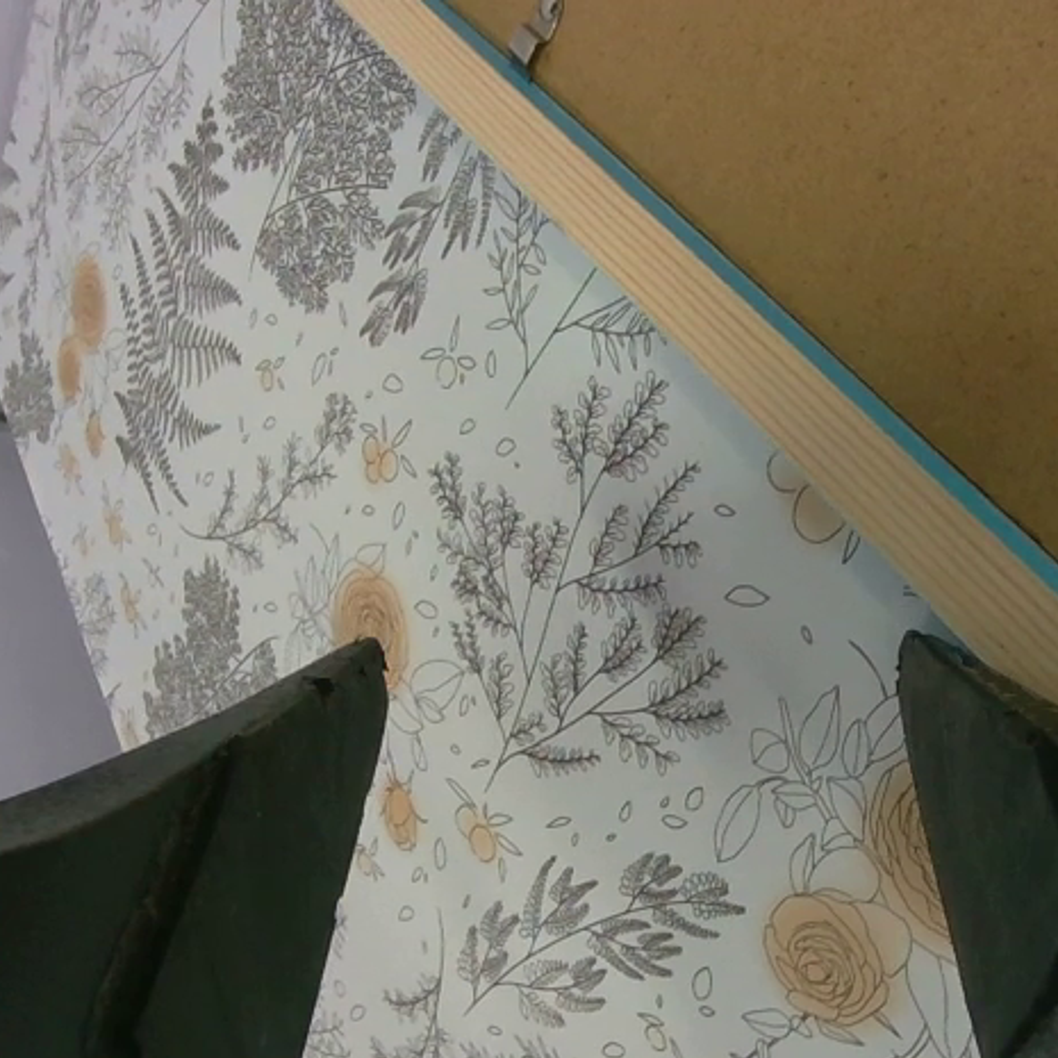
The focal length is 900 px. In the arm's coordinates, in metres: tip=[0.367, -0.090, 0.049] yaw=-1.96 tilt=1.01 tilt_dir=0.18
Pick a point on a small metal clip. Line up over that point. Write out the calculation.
Small metal clip: pixel (535, 32)
Going straight down, the gripper lands at: (760, 638)
Gap right in the picture: about -0.045 m
Gap up in the picture: about 0.123 m
Picture right, in the arm's axes = (cos(yaw), sin(yaw)) = (cos(-1.96), sin(-1.96)) = (-0.379, -0.925)
Picture up, in the arm's axes = (-sin(yaw), cos(yaw)) = (0.925, -0.379)
Move = gap right * picture right + gap up * picture up = -0.045 * (-0.379, -0.925) + 0.123 * (0.925, -0.379) = (0.131, -0.005) m
Target = tip + move = (0.367, -0.090) + (0.131, -0.005) = (0.498, -0.095) m
Length of the move = sqrt(0.131^2 + (-0.005)^2) = 0.131 m
Lined up already (within 0.02 m)? 0.131 >= 0.02, so no
